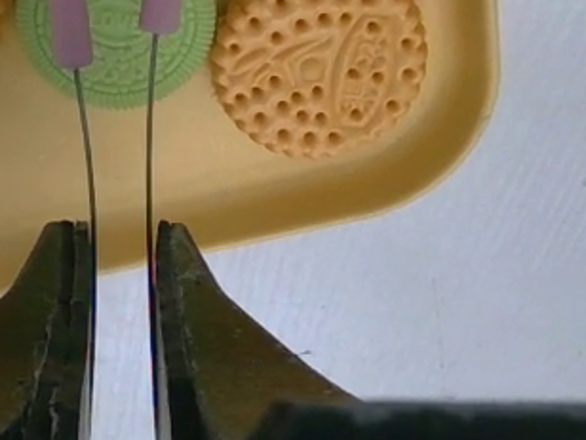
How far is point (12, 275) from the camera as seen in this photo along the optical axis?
0.730 feet

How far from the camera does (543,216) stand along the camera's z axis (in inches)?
9.51

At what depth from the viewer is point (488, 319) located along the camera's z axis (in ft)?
0.86

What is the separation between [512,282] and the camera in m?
0.26

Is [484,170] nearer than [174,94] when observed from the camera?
No

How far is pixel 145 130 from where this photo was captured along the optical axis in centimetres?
20.3

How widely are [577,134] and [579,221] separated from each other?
0.096 feet

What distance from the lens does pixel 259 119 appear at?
7.71 inches

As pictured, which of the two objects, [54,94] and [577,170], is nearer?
[54,94]

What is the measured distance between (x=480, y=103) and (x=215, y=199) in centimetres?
6.9

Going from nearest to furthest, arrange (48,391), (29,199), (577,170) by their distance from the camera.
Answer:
(48,391) < (29,199) < (577,170)

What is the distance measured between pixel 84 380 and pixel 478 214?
156mm

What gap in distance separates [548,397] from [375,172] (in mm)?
114

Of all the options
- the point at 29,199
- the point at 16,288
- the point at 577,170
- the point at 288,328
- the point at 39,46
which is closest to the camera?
the point at 16,288

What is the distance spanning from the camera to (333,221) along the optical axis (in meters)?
0.21

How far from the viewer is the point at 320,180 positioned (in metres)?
0.22

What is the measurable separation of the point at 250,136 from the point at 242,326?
0.351 feet

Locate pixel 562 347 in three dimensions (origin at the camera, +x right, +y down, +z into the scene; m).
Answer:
(0.080, 0.038, 0.274)

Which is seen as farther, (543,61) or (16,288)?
(543,61)

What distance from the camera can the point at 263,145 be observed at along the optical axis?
0.691 ft

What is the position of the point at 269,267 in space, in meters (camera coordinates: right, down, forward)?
(-0.008, 0.013, 0.239)

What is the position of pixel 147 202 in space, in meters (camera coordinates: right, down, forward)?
(-0.039, -0.004, 0.215)

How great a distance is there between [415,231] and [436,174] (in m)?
0.03
